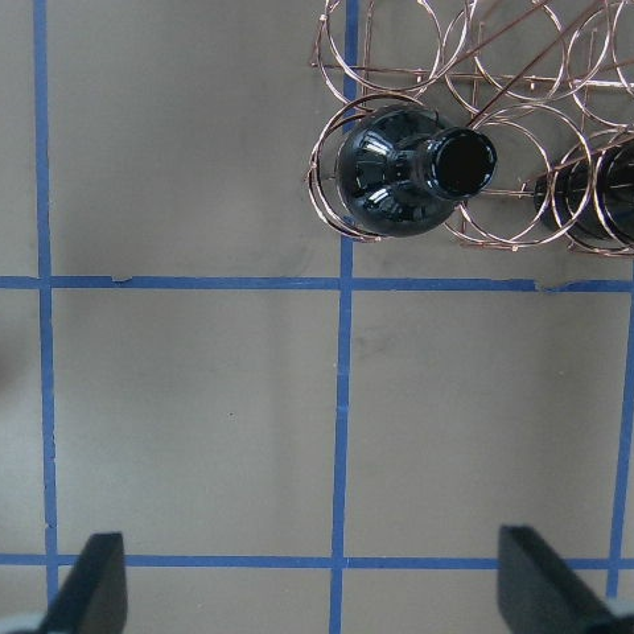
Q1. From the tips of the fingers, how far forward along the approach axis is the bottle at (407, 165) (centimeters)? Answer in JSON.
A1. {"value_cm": 14.2}

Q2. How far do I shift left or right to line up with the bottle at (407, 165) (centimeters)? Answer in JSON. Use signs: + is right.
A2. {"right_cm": 5.7}

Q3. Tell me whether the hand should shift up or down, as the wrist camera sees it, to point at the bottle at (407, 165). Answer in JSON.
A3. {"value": "up"}

